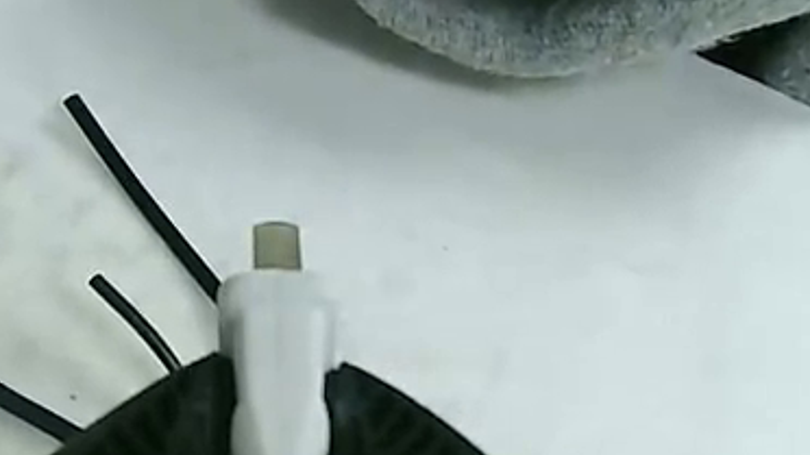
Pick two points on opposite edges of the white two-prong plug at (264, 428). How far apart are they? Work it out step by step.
Real size ≈ 1.2 cm
Edges: (231, 430), (324, 425)
Apparent size = √((324 - 231)² + (430 - 425)²) = 93 px
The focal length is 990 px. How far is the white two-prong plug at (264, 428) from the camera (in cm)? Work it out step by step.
Distance = focal length · real size / apparent size = 990 · 1.2 / 93 = 12.8 cm
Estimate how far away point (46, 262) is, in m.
0.28
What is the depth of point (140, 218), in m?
0.31
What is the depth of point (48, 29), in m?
0.35
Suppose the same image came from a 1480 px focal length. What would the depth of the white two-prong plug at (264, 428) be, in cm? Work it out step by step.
Distance = focal length · real size / apparent size = 1480 · 1.2 / 93 = 19.1 cm
